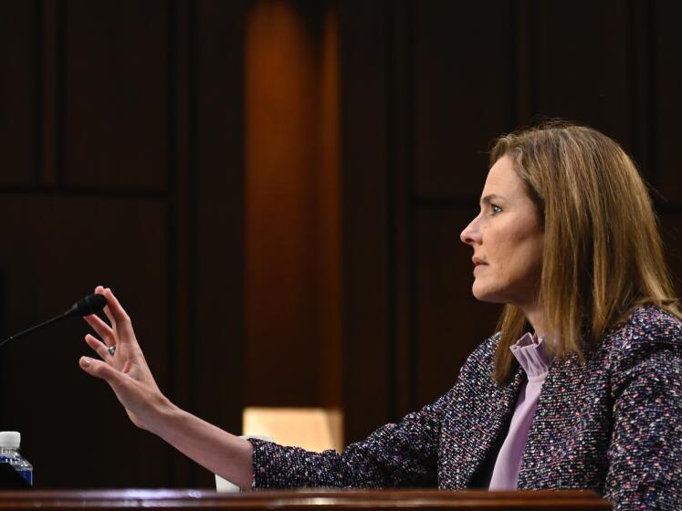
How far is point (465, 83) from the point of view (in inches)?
365

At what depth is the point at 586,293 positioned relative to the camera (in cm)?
397

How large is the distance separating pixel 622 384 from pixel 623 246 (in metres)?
0.42

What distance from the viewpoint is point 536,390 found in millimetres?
4106

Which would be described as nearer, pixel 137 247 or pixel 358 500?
pixel 358 500

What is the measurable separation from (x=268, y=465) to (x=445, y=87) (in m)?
5.28

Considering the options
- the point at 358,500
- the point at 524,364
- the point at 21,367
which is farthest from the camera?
the point at 21,367

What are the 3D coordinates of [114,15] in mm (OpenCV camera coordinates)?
(-892, -948, 8898)

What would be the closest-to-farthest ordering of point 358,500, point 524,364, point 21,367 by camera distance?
point 358,500
point 524,364
point 21,367

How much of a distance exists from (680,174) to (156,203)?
222 cm

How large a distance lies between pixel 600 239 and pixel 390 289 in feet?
17.0

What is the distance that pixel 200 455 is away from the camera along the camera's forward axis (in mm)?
4031

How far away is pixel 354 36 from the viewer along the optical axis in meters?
9.16

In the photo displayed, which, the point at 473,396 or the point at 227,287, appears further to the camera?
the point at 227,287

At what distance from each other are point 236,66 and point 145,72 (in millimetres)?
372

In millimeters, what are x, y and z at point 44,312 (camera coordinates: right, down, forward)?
(-1140, 219, 8671)

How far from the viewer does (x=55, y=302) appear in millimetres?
8686

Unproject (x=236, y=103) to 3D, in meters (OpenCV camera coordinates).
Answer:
(-0.42, -0.61, 9.00)

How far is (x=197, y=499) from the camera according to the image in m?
2.08

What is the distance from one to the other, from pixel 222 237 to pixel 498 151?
4519 mm

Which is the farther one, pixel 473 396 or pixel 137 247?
pixel 137 247

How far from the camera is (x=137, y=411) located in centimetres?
377

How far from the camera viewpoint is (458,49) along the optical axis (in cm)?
928
